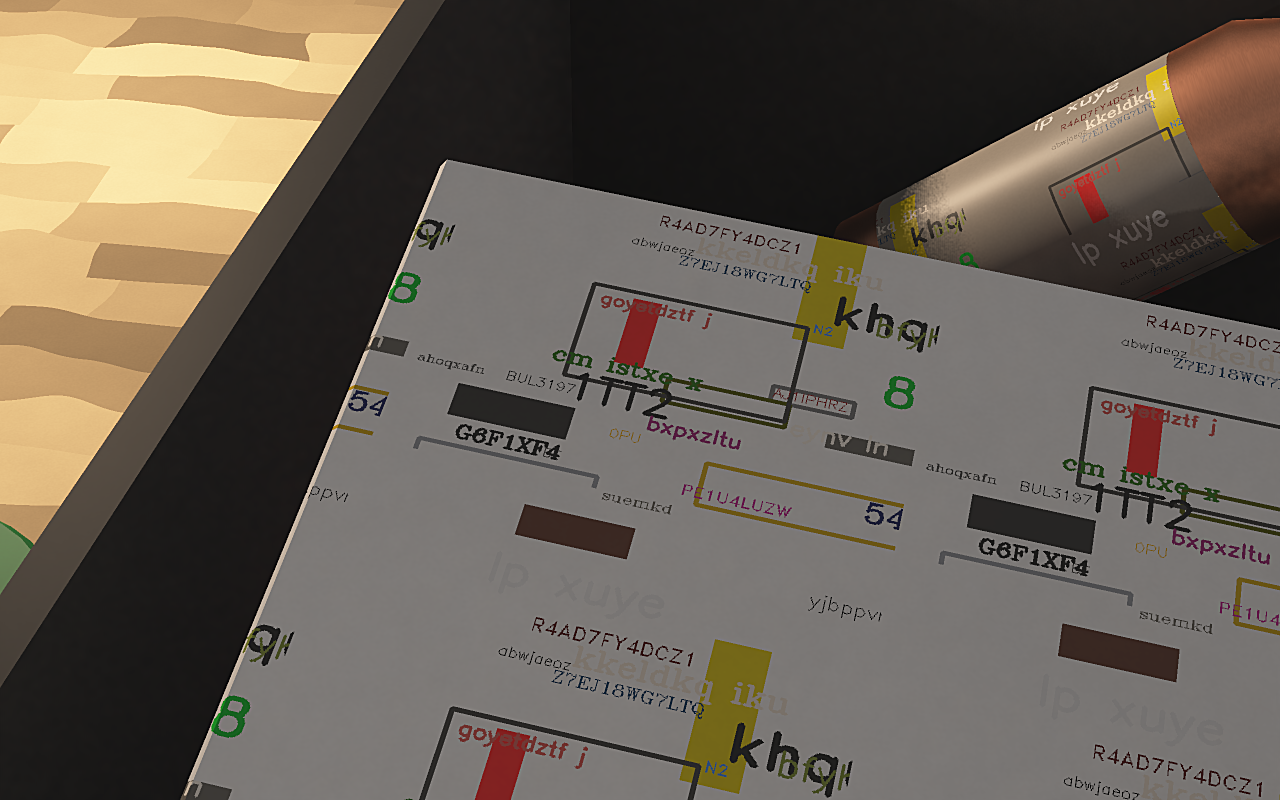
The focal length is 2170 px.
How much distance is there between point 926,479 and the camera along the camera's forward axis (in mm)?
288

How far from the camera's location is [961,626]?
27.4 cm

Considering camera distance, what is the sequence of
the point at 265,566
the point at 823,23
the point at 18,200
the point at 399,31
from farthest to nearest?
1. the point at 18,200
2. the point at 823,23
3. the point at 399,31
4. the point at 265,566

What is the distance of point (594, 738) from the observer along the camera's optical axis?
0.860 ft

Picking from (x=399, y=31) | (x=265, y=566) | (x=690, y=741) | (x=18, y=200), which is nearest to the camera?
(x=690, y=741)

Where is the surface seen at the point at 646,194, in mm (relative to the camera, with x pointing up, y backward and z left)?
(66, -701, -2)

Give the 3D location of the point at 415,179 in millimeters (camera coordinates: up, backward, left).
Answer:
(54, -527, 55)

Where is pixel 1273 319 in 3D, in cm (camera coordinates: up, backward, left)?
(2.5, -67.8, -19.8)

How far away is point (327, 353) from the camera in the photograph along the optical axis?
477mm

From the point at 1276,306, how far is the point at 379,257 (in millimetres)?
309

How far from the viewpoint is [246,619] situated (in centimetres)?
44.7

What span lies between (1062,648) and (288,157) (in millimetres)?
577

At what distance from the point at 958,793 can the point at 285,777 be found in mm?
80

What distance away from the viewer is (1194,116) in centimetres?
57.0

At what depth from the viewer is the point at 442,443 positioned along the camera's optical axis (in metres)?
0.29

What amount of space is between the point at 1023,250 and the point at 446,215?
31.2 cm

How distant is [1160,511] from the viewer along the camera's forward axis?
0.29 m

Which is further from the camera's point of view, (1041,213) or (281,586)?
(1041,213)

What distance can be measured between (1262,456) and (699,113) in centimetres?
40.4

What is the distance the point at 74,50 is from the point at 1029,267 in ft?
1.47

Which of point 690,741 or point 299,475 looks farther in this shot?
point 299,475

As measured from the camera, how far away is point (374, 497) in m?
0.28

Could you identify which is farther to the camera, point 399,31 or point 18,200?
point 18,200
